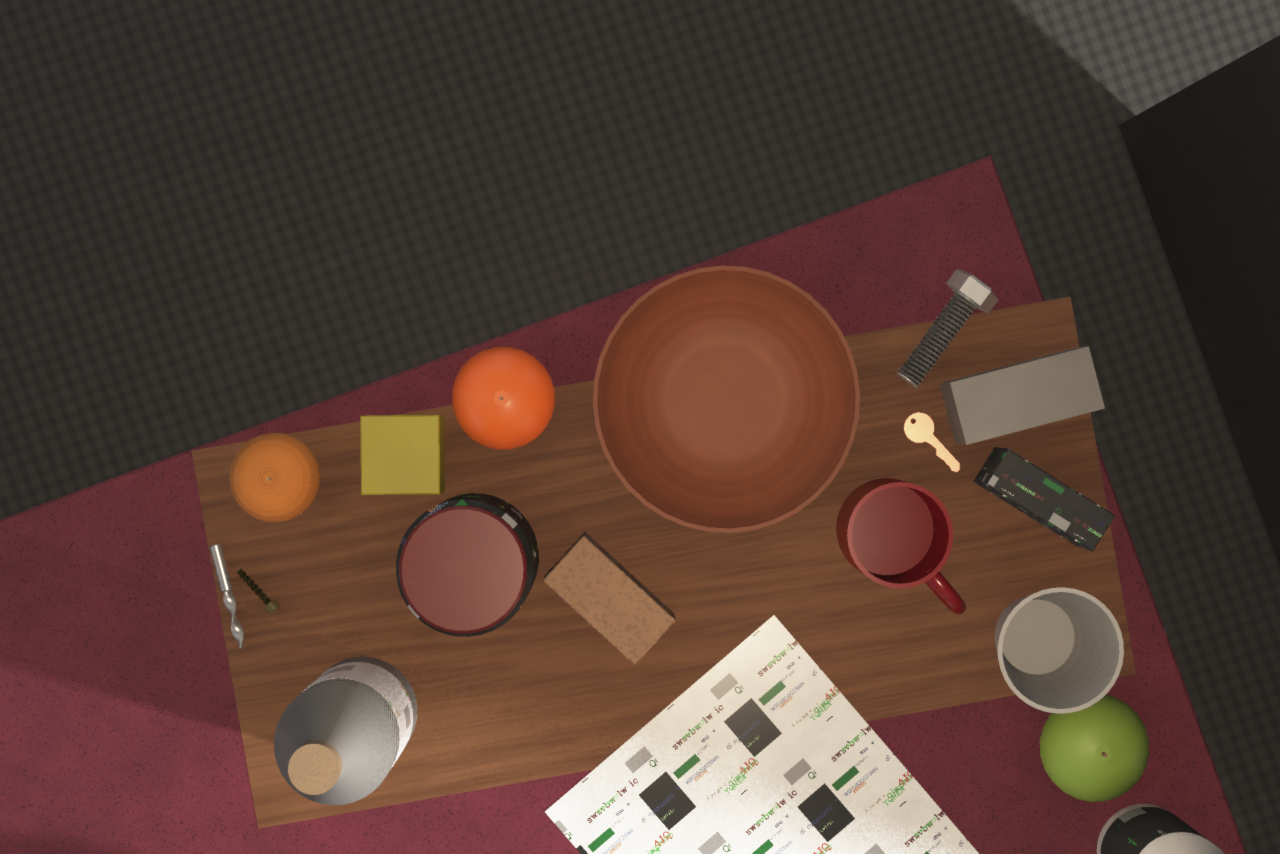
Q1. Distance from camera: which is greater, the block at 1022,395 or point 1070,66?
(1) point 1070,66
(2) the block at 1022,395
A1. 1

Q2. Camera-to-bolt at 947,324 range?
(1) 10 ft
(2) 4 ft
(3) 6 ft
A2. 3

Q3. Point 266,639 from the block at 1022,395, distance?
(1) 1 ft
(2) 2 ft
A3. 2

Q4. Compute the norm of the vector from the cup at 1059,649 to point 749,89.
(1) 3 ft
(2) 5 ft
(3) 1 ft
(4) 2 ft
A4. 1

Q5. Report the depth value at the cup at 1059,649.
(1) 2 ft
(2) 3 ft
(3) 6 ft
(4) 12 ft
A5. 3

